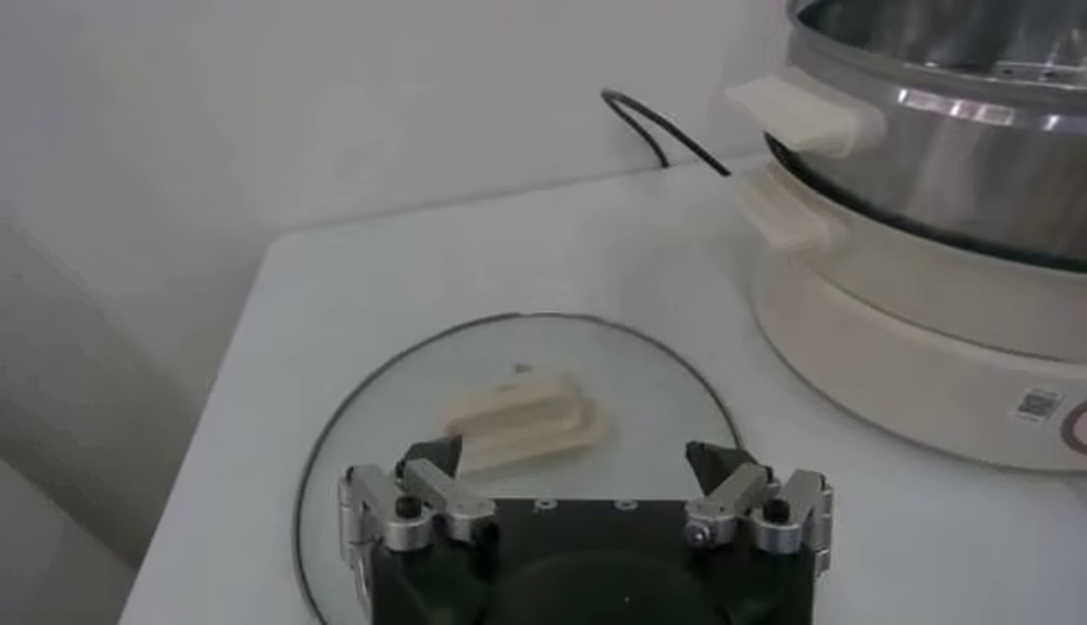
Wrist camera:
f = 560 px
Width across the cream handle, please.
5.0 cm.

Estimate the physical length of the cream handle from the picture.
9.2 cm.

